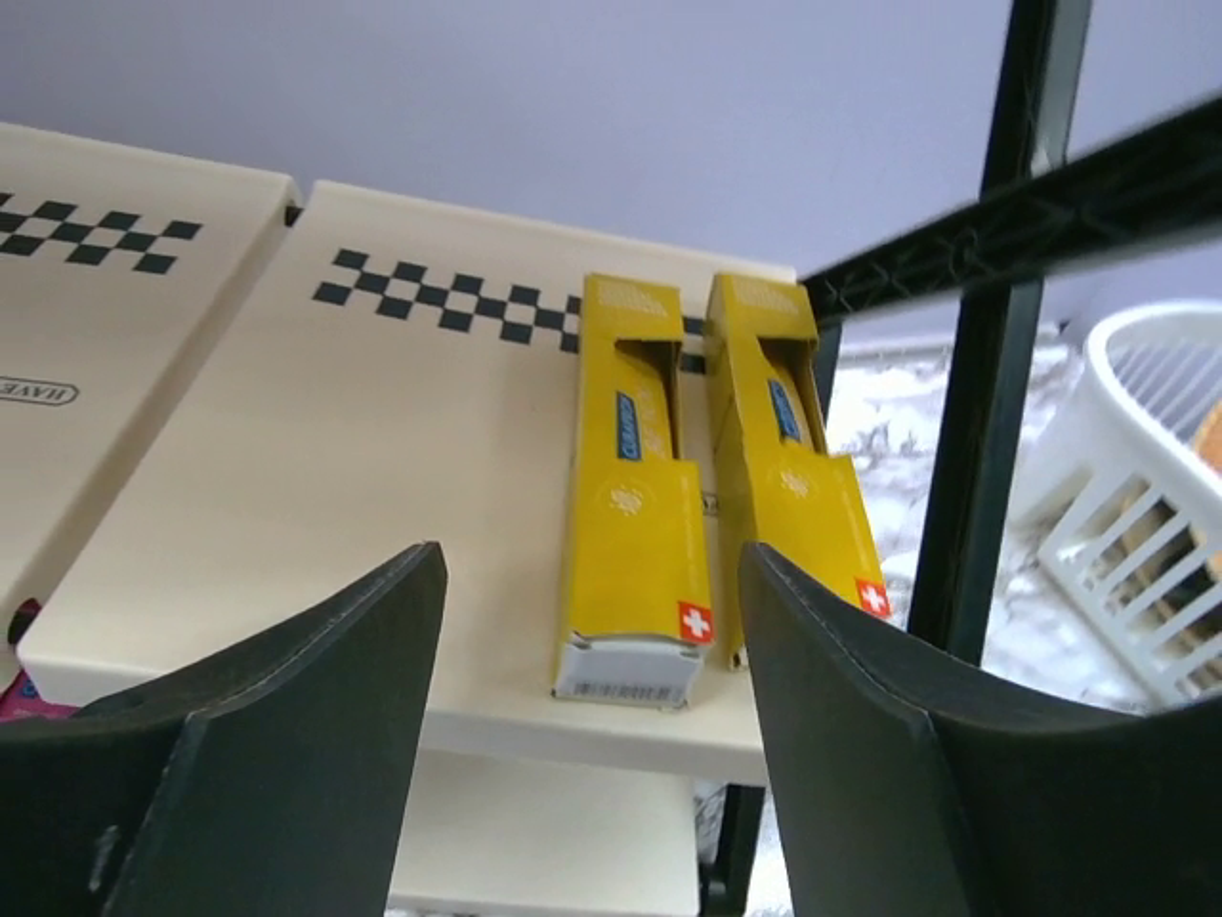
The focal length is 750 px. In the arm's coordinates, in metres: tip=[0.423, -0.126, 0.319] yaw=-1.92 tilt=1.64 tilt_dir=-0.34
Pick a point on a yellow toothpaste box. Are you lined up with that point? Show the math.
Yellow toothpaste box: pixel (638, 606)
Spot straight below the gripper: (550, 680)
Gap right in the picture ≈ 0.018 m
Gap up in the picture ≈ 0.012 m
Picture right, in the arm's axes = (cos(yaw), sin(yaw)) = (cos(-1.92), sin(-1.92)) = (-0.342, -0.940)
Picture up, in the arm's axes = (-sin(yaw), cos(yaw)) = (0.940, -0.342)
Move = gap right × picture right + gap up × picture up = 0.018 × (-0.342, -0.940) + 0.012 × (0.940, -0.342) = (0.005, -0.021) m
Goal = tip + move = (0.423, -0.126) + (0.005, -0.021) = (0.428, -0.147) m
Distance to move = √(0.005² + (-0.021)²) = 0.022 m
Lined up (within 0.02 m)? 0.022 ≥ 0.02, so no
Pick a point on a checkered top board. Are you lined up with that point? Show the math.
Checkered top board: pixel (358, 421)
Spot straight below the gripper: (550, 680)
Gap right in the picture ≈ -0.069 m
Gap up in the picture ≈ 0.095 m
Picture right, in the arm's axes = (cos(yaw), sin(yaw)) = (cos(-1.92), sin(-1.92)) = (-0.342, -0.940)
Picture up, in the arm's axes = (-sin(yaw), cos(yaw)) = (0.940, -0.342)
Move = gap right × picture right + gap up × picture up = -0.069 × (-0.342, -0.940) + 0.095 × (0.940, -0.342) = (0.113, 0.032) m
Goal = tip + move = (0.423, -0.126) + (0.113, 0.032) = (0.536, -0.094) m
Distance to move = √(0.113² + 0.032²) = 0.117 m
Lined up (within 0.02 m)? 0.117 ≥ 0.02, so no
